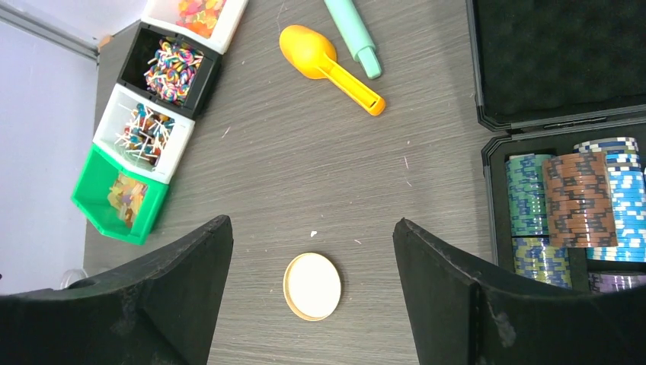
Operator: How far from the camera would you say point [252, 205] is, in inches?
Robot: 19.8 in.
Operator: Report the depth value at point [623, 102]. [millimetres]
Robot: 263 mm.
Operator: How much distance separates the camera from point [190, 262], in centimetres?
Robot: 10.1 cm.
